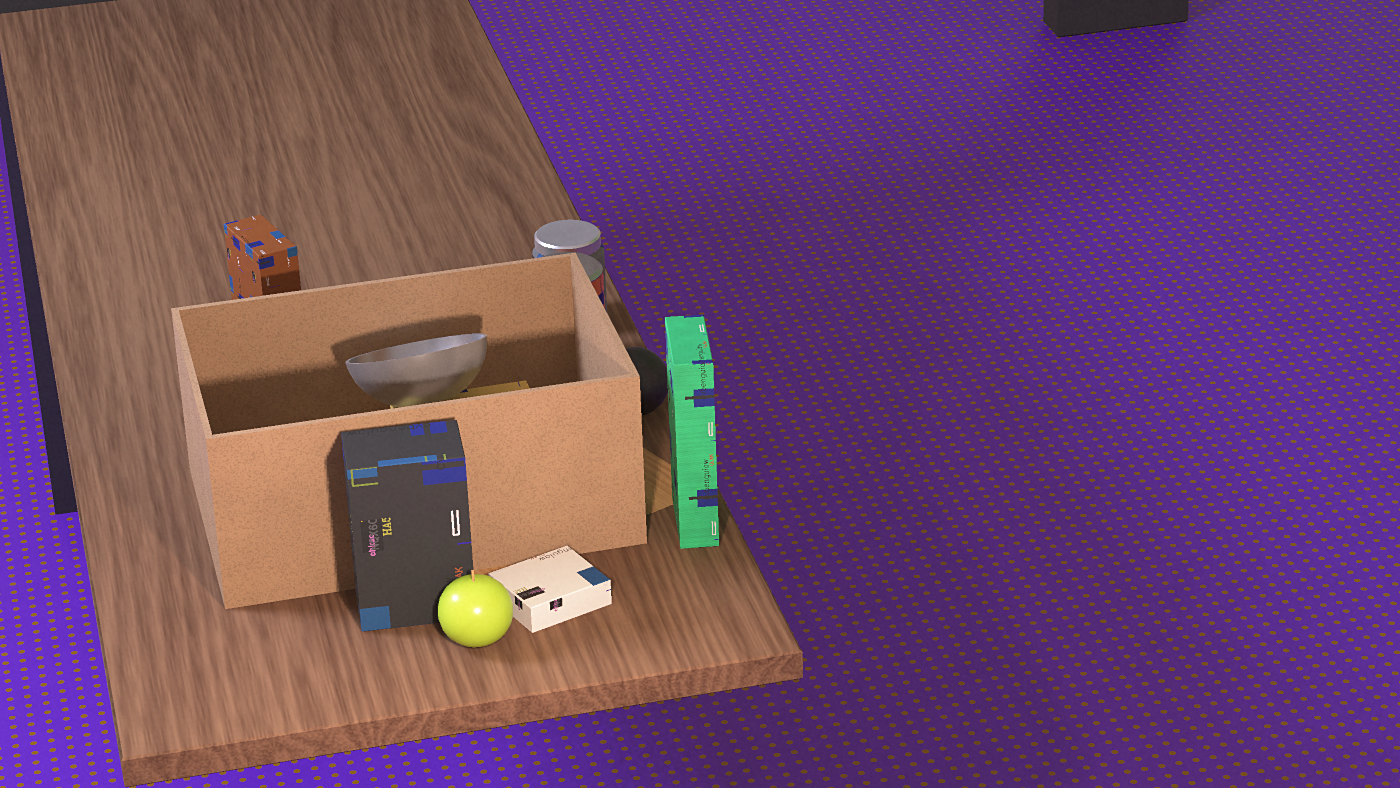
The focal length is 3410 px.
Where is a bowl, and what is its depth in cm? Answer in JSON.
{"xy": [420, 369], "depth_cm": 305.3}
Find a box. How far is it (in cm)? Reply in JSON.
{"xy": [692, 431], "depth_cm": 299.5}
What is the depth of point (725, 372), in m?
4.892
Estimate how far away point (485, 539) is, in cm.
301.8
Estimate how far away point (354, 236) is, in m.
3.649
